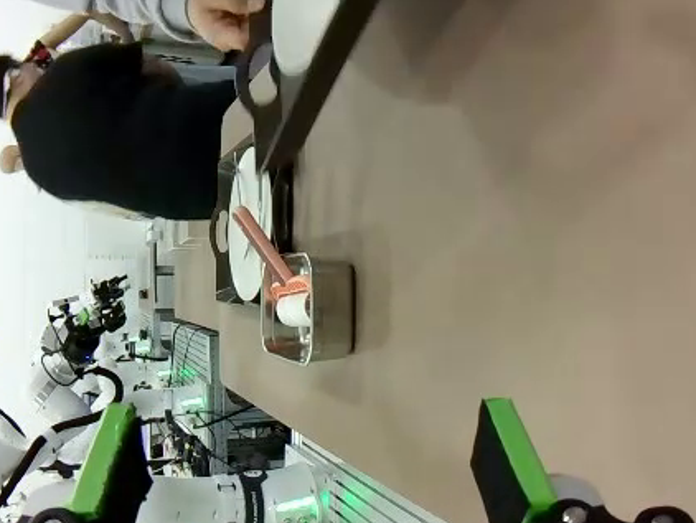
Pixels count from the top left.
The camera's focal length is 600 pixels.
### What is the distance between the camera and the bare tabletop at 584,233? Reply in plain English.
Relative to the camera, the bare tabletop at 584,233 sits at a depth of 36.8 centimetres.

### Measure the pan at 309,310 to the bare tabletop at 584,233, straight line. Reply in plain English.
Measured point to point, the pan at 309,310 and the bare tabletop at 584,233 are 37.9 centimetres apart.

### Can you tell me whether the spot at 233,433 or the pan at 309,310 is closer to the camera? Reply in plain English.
Checking the spot at 233,433 against the pan at 309,310, the one with less depth is the pan at 309,310.

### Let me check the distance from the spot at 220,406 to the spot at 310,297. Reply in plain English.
The spot at 220,406 and the spot at 310,297 sit about 164.4 centimetres from each other.

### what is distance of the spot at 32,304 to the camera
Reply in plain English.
The picture puts the spot at 32,304 at a depth of 431.8 centimetres.

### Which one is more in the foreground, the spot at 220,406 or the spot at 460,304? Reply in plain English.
Of the spot at 220,406 and the spot at 460,304, the one in front from the camera's view is the spot at 460,304.

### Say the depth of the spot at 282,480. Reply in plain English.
The range from the camera to the spot at 282,480 is 109.0 centimetres.

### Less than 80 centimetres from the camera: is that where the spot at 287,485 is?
no

